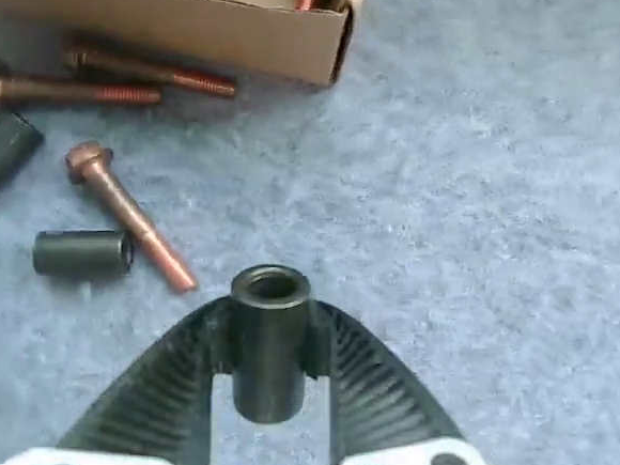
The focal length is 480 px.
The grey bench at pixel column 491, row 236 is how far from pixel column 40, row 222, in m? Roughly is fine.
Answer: 0.19 m
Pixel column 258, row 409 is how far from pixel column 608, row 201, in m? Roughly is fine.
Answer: 0.19 m
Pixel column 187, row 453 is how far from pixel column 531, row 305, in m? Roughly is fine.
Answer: 0.18 m
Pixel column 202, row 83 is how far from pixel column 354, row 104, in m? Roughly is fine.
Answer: 0.07 m
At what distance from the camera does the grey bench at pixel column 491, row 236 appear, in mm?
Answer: 215 mm
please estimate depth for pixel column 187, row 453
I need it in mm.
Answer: 80 mm
